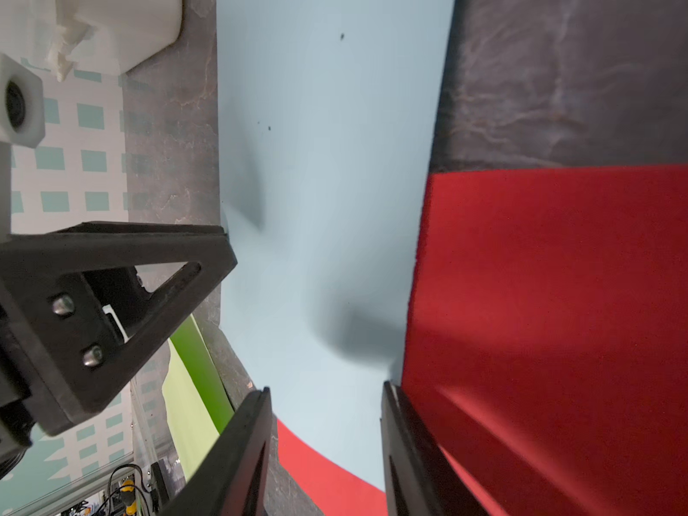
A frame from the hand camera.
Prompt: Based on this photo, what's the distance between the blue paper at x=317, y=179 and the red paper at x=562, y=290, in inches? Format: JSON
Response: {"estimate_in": 3.3}

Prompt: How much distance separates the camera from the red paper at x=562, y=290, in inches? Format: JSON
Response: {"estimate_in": 2.7}

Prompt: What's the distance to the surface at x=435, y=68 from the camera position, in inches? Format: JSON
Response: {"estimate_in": 3.2}

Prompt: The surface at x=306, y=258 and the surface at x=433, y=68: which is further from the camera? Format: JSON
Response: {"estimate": "surface at x=306, y=258"}

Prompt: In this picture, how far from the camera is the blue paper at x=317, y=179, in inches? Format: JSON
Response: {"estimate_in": 4.5}

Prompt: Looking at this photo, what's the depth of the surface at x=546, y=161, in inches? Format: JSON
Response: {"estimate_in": 2.7}

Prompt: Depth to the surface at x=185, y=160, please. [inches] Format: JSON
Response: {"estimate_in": 8.9}

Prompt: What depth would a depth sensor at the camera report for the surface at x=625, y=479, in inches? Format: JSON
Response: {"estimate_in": 2.6}

